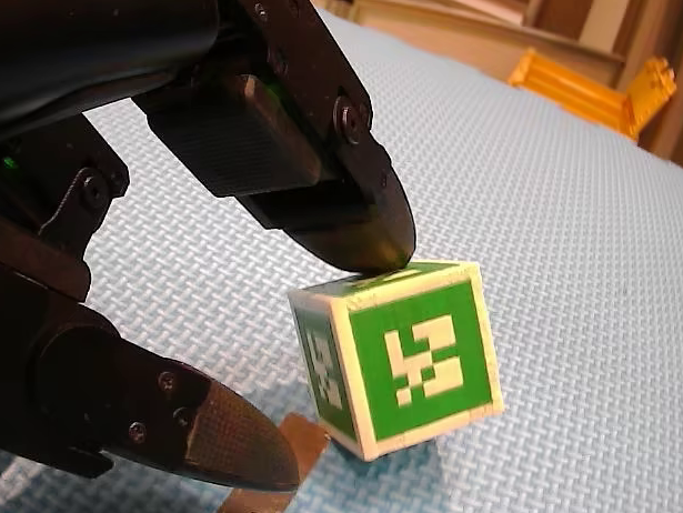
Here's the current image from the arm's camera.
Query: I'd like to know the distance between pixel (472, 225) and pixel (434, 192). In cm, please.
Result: 2.4 cm
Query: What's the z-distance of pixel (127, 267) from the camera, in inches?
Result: 8.9 in
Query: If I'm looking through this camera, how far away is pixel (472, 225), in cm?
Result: 29.3 cm
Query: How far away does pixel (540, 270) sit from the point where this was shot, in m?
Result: 0.279 m
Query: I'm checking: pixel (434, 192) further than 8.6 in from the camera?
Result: Yes
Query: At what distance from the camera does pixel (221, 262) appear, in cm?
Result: 23.7 cm
